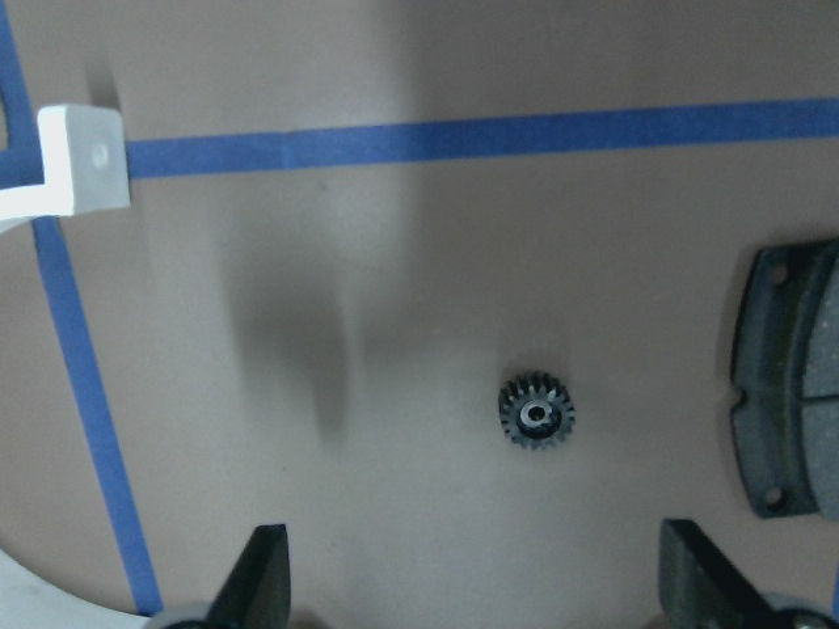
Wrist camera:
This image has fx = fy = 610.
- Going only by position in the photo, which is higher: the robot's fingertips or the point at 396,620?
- The robot's fingertips.
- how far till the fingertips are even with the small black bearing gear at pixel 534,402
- 0.8 inches.
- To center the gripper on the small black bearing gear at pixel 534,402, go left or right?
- Right.
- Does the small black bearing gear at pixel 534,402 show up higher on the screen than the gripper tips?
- Yes.
